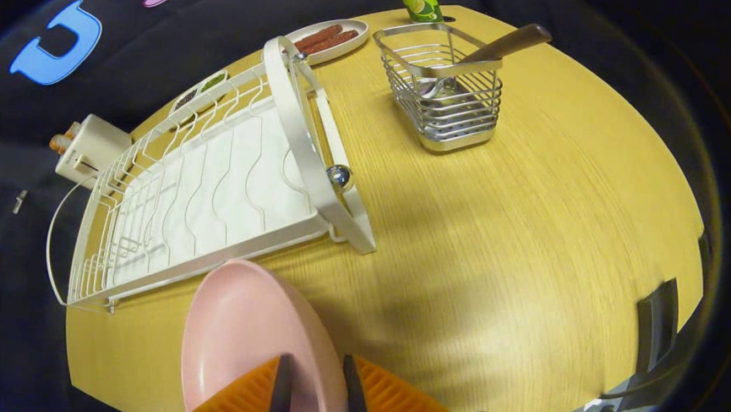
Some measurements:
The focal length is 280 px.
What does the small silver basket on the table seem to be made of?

It seems to be made of metal.

Along the optical axis, what's the offset from the surface at (205, 306) to the surface at (167, 201)? Answer in inches. Round it.

5

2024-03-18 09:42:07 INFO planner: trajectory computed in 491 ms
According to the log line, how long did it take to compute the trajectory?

Computing the trajectory took 491 ms.

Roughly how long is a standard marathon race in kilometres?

About 42 kilometres

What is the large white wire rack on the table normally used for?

Drying dishes

Along the viewing direction, how far away is the counter located at (490, 271)? Answer in inches. Round it.

6

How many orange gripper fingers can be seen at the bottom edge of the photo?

Two

Find the depth of the surface at (226, 166). Answer in inches. Round it.

11

The rack located at (211, 187) or the basket located at (444, 90), farther from camera?

rack

